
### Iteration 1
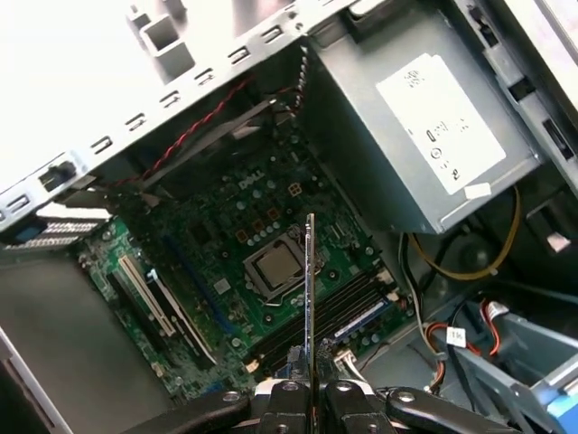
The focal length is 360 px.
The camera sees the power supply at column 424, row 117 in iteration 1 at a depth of 21.2 centimetres.

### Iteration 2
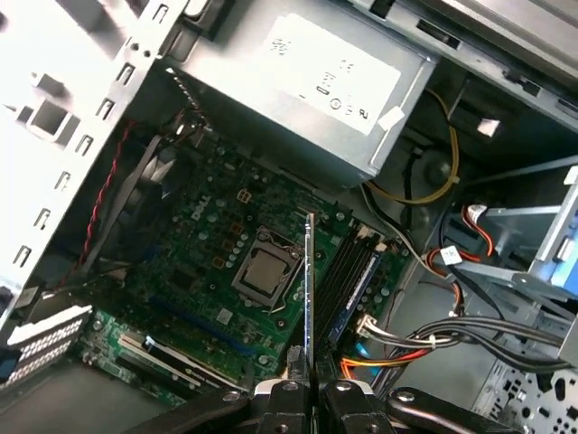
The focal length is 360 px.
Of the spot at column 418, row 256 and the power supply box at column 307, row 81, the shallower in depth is the power supply box at column 307, row 81.
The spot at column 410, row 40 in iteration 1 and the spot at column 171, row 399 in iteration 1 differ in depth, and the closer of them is the spot at column 410, row 40 in iteration 1.

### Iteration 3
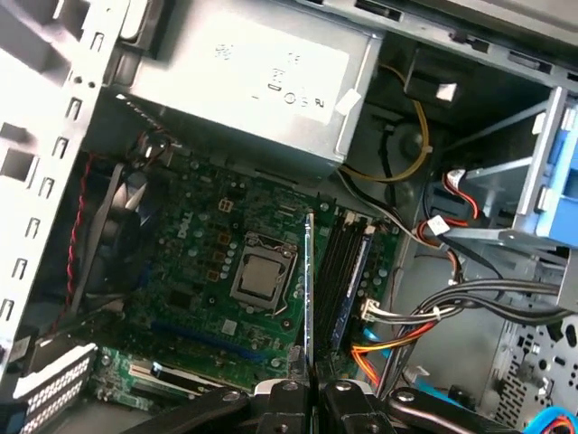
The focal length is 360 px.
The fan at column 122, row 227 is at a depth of 23.3 centimetres.
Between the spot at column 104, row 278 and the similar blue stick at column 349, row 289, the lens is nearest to the spot at column 104, row 278.
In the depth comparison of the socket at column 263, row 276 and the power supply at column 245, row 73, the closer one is the power supply.

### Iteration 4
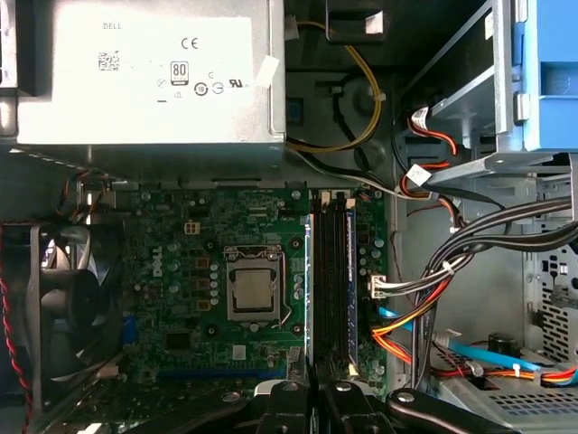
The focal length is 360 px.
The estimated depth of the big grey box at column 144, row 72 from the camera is 17.4 centimetres.
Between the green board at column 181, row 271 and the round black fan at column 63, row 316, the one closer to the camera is the round black fan.
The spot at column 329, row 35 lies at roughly 18.1 centimetres from the camera.
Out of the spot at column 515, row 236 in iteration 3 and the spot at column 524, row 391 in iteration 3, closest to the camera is the spot at column 515, row 236 in iteration 3.
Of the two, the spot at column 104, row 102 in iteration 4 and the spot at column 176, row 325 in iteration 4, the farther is the spot at column 176, row 325 in iteration 4.
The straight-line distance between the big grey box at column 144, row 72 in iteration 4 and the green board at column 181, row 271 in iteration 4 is 18.4 centimetres.
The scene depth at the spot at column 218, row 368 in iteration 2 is 27.7 centimetres.
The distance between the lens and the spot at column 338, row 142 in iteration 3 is 20.7 centimetres.
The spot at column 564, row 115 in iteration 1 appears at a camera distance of 20.2 centimetres.
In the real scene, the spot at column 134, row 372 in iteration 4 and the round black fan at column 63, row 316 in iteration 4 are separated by 13.9 centimetres, point to point.
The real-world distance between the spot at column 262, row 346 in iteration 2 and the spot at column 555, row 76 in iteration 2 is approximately 30.6 centimetres.
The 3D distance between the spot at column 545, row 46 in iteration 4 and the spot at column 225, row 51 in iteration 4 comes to 15.4 centimetres.
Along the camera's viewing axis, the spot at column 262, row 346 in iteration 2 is 34.7 centimetres out.
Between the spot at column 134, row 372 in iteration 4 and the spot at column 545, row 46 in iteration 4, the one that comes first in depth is the spot at column 545, row 46 in iteration 4.
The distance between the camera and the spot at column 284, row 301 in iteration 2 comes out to 34.7 centimetres.
